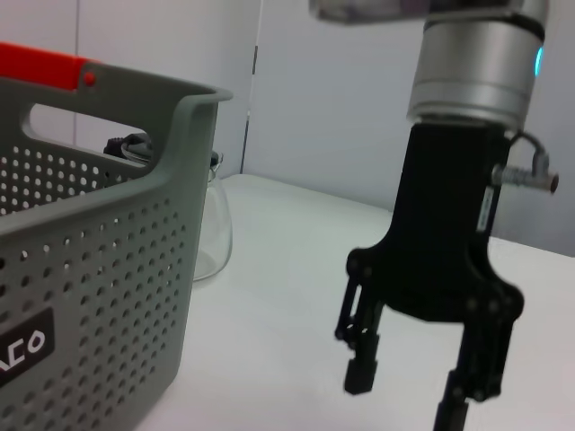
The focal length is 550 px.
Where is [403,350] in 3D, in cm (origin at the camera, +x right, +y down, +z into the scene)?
(10.1, 10.9, 45.4)

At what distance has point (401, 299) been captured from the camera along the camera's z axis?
27.9 centimetres

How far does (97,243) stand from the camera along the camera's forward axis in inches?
9.28

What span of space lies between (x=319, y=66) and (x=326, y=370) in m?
0.582

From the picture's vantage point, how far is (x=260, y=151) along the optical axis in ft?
3.072

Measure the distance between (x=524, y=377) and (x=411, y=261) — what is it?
0.770ft

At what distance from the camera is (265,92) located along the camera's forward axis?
0.909m

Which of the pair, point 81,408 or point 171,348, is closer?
point 81,408

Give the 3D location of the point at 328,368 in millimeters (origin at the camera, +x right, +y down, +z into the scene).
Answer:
(35, 112, 411)

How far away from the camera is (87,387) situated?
0.840 ft

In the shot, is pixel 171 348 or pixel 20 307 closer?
pixel 20 307

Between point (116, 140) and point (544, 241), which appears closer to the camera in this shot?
point (116, 140)

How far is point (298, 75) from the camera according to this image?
2.898ft

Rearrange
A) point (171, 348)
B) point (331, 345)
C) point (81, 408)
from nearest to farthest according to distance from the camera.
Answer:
point (81, 408)
point (171, 348)
point (331, 345)

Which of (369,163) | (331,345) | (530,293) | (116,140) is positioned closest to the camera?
(331,345)

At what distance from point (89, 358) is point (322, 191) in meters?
0.690

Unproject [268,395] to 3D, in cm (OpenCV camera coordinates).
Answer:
(-0.9, 11.9, 37.0)

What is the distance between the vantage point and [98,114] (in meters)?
0.379

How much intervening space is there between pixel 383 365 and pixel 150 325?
0.206m

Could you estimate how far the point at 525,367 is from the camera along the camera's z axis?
456mm

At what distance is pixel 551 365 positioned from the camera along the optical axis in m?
0.467

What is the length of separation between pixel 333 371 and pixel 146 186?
0.228 m

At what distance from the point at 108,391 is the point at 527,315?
0.436 m
